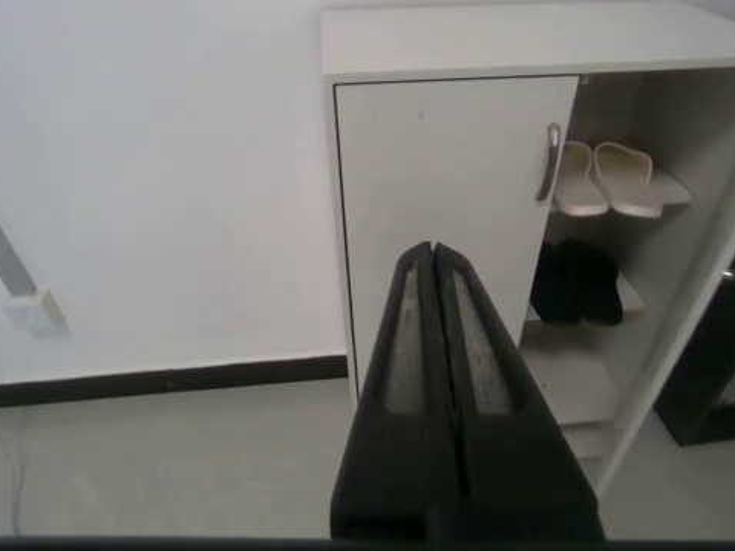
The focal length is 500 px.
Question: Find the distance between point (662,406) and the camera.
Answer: 944 mm

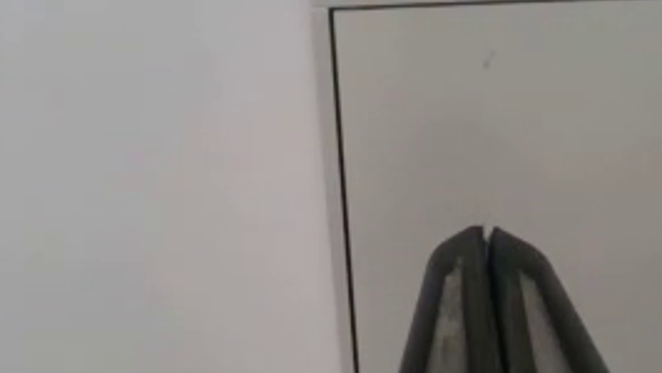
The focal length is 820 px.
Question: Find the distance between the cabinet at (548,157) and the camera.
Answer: 454 mm

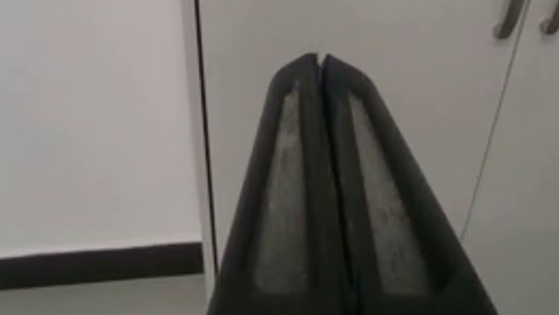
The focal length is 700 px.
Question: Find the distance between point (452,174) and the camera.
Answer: 598 mm

